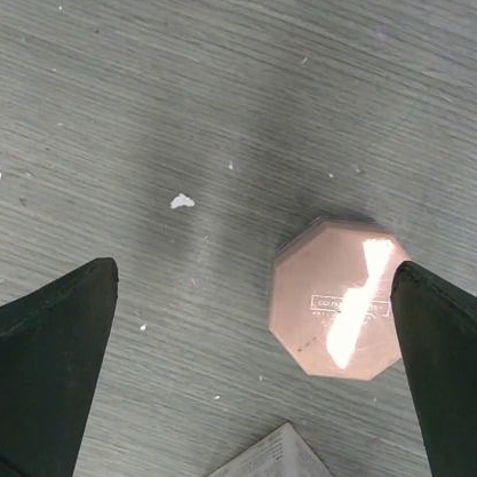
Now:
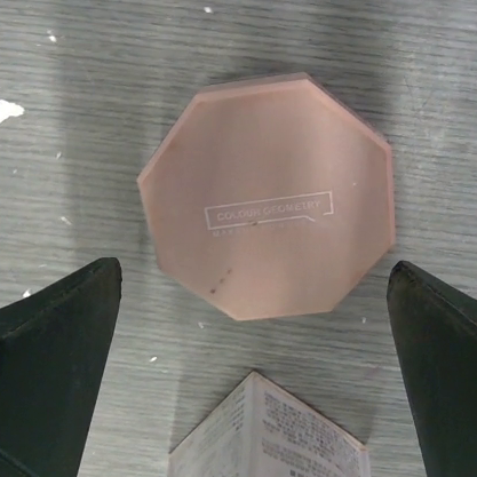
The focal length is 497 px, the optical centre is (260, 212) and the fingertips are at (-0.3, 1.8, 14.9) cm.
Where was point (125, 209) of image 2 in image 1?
[240, 285]
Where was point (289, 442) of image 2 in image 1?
[312, 476]
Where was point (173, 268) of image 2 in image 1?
[279, 329]
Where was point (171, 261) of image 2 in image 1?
[279, 325]
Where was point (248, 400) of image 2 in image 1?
[286, 441]
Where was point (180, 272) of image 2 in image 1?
[282, 333]
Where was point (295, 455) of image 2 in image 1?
out of view
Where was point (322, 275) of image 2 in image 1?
[370, 354]
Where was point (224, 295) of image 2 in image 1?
[305, 355]
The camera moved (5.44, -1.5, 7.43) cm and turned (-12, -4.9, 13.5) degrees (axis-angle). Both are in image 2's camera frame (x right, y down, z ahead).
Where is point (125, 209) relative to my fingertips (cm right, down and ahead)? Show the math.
Match in image 1: (240, 285)
Lens distortion: small
Corrected for the turn = (240, 285) rotated by (12, 4.9, -13.5) degrees = (288, 179)
Disparity in x = 288 - 125 = 163 px
Pixels from centre = 288 - 260 = 28 px
Depth = (focal length · move right - pixels from centre · move ahead) / disparity = (497 · 5.44 - 28 · 7.43) / 163 = (2703.68 - 208.04) / 163 = 2495.64 / 163 = 15.3 cm
Right of the camera = (x - centre x) · depth / focal length = (125 - 260) · 15.3 / 497 = -4.2 cm
Down from the camera = (y - centre y) · depth / focal length = (209 - 212) · 15.3 / 497 = -0.1 cm
From the fingertips = (right, down, depth) - fingertips = (-4.2, -0.1, 15.3) - (-0.3, 1.8, 14.9) = (-3.9, -1.9, 0.4) cm
Between the fingers? no
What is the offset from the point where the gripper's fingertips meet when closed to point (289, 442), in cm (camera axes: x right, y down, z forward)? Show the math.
Match in image 1: (312, 476)
Lens distortion: small
Corrected for the turn = (312, 476) rotated by (12, 4.9, -13.5) degrees = (394, 336)
Disparity in y = 336 - 442 = -106 px
Pixels from centre = 336 - 212 = 124 px
Depth = (focal length · move down - pixels from centre · move ahead) / disparity = (497 · (-1.5) - 124 · 7.43) / (-106) = (-745.5 - 921.32) / (-106) = -1666.82 / (-106) = 15.7 cm
Right of the camera = (x - centre x) · depth / focal length = (289 - 260) · 15.7 / 497 = 0.9 cm
Down from the camera = (y - centre y) · depth / focal length = (442 - 212) · 15.7 / 497 = 7.3 cm
From the fingertips = (right, down, depth) - fingertips = (0.9, 7.3, 15.7) - (-0.3, 1.8, 14.9) = (1.2, 5.5, 0.8) cm
Between the fingers? no
